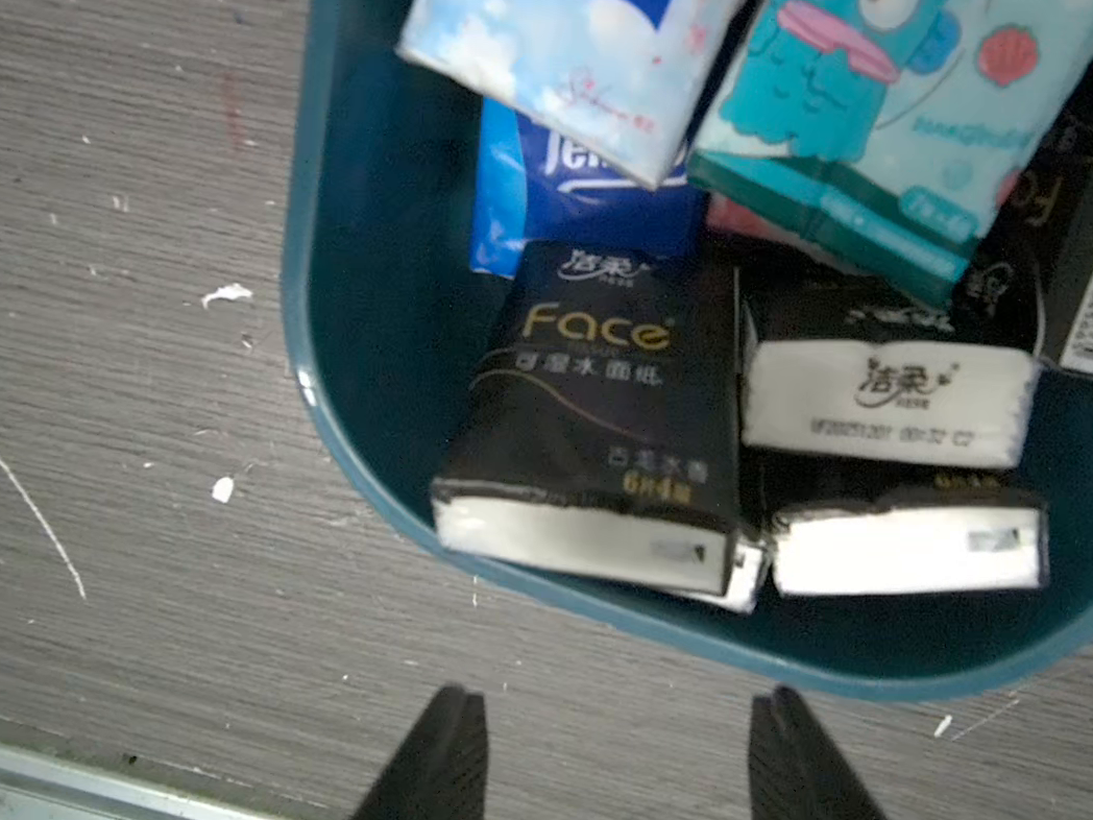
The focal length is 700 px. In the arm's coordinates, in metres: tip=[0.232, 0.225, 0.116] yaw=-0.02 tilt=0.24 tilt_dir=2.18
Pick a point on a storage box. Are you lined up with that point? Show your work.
Storage box: at (358, 383)
Spot straight below the gripper: (691, 403)
Error right in the picture ≈ -0.063 m
Error up in the picture ≈ 0.025 m
Picture right, in the arm's axes = (cos(yaw), sin(yaw)) = (cos(-0.02), sin(-0.02)) = (1.000, -0.020)
Picture up, in the arm's axes = (-sin(yaw), cos(yaw)) = (0.020, 1.000)
Move = error right · picture right + error up · picture up = -0.063 · (1.000, -0.020) + 0.025 · (0.020, 1.000) = (-0.062, 0.026) m
Goal = tip + move = (0.232, 0.225) + (-0.062, 0.026) = (0.170, 0.251) m
Distance to move = √((-0.062)² + 0.026²) = 0.067 m
Lined up (within 0.02 m)? 0.067 ≥ 0.02, so no
